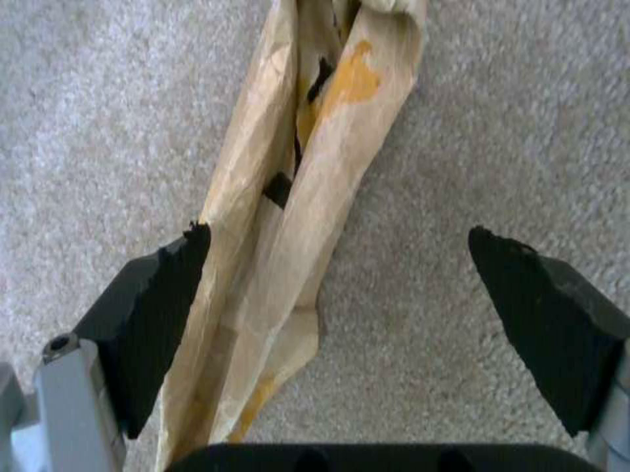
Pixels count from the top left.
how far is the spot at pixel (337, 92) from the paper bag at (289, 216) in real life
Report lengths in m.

0.036 m

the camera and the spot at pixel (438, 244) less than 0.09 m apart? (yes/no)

no

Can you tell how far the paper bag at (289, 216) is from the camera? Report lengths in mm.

114 mm

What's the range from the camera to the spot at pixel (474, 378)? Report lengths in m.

0.152 m

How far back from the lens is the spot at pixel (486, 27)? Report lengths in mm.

142 mm

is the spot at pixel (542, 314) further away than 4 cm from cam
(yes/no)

yes

